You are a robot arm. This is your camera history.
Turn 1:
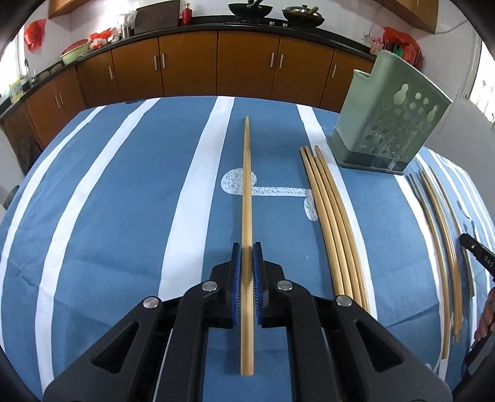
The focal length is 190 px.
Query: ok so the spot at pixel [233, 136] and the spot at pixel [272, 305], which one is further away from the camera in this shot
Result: the spot at pixel [233, 136]
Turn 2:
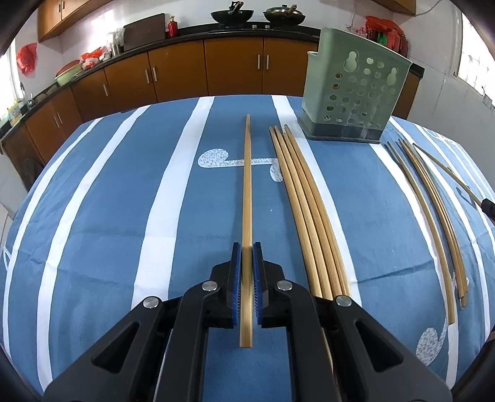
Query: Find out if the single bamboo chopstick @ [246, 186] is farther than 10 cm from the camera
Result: yep
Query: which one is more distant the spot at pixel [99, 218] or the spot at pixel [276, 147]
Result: the spot at pixel [276, 147]
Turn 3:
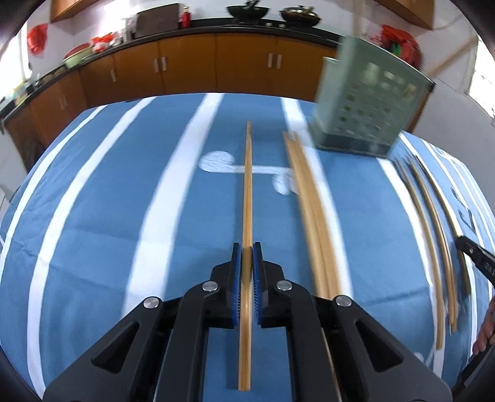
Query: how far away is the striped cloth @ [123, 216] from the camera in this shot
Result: about 14.2 cm
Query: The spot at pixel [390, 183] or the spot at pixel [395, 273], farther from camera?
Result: the spot at pixel [390, 183]
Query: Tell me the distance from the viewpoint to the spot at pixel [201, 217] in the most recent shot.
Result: about 14.8 cm
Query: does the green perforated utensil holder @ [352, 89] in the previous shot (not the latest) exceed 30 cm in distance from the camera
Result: nope
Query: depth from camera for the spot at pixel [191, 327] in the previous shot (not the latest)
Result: about 5.2 cm
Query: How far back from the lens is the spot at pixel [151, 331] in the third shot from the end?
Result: about 4.7 cm
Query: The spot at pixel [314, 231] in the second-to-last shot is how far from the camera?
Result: about 13.7 cm
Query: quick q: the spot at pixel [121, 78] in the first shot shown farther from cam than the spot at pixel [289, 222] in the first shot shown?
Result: yep
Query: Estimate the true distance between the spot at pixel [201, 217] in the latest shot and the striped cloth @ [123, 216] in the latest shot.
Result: about 7.2 cm
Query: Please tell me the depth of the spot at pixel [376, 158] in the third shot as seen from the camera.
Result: about 22.2 cm
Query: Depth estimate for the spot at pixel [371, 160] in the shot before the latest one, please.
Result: about 20.5 cm
